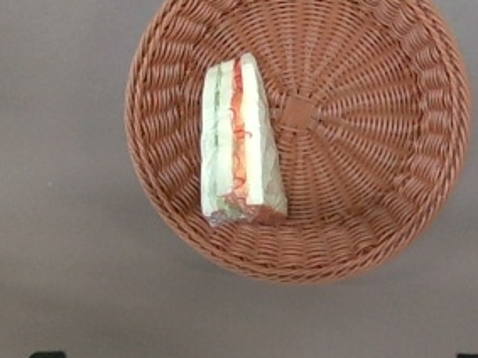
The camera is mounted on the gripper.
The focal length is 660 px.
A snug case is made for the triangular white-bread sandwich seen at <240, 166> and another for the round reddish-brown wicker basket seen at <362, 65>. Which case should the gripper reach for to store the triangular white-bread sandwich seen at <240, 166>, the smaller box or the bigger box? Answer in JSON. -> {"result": "the smaller box"}
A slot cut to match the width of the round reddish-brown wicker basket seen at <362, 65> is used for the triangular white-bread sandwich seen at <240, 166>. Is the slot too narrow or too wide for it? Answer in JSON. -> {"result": "too wide"}
